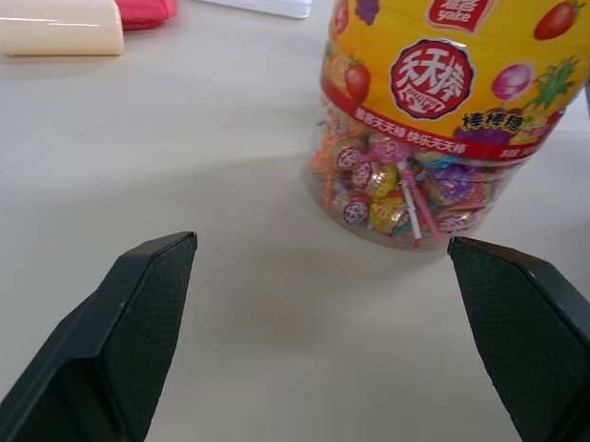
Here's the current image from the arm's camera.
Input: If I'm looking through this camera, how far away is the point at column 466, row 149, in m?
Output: around 0.181 m
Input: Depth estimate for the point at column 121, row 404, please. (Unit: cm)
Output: around 6.1 cm
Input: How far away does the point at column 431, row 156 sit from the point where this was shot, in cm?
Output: around 18.7 cm
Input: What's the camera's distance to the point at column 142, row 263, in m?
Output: around 0.071 m
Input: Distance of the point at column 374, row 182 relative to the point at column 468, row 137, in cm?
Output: around 5.5 cm
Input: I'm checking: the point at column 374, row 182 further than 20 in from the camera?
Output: no
